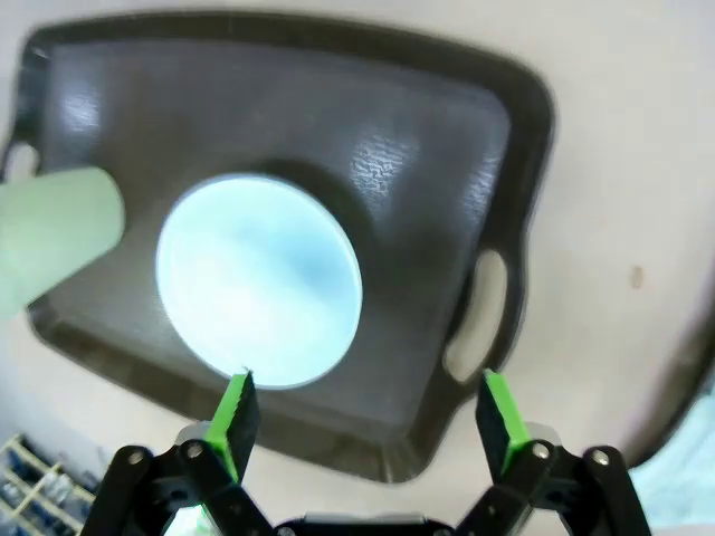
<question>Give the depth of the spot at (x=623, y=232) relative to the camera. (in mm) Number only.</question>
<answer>213</answer>
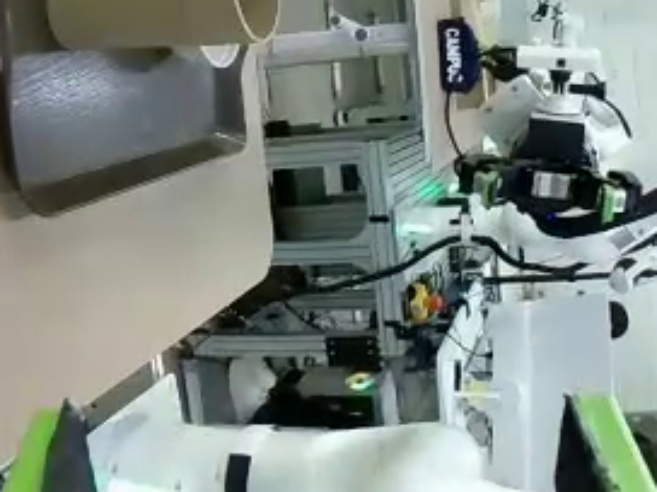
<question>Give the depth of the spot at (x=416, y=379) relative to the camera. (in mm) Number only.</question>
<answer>2748</answer>
